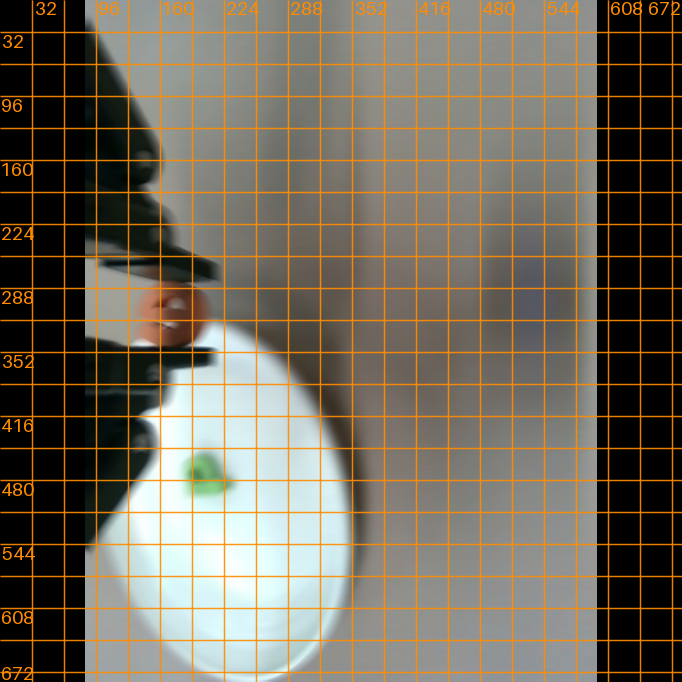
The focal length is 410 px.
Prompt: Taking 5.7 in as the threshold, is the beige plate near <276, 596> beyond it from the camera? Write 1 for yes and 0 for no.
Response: 1

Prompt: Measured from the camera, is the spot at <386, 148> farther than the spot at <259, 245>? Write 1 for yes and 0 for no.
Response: 0

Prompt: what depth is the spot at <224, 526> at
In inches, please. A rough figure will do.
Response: 10 in.

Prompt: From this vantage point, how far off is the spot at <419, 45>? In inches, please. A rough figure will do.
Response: 7 in.

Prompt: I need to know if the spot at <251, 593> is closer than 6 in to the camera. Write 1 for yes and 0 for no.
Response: 0

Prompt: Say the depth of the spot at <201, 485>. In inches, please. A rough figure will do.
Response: 10 in.

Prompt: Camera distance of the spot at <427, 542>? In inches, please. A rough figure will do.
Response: 8 in.

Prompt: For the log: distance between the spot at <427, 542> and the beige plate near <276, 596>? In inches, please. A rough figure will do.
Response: 4 in.

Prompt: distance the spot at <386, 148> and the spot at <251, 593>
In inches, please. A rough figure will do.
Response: 10 in.

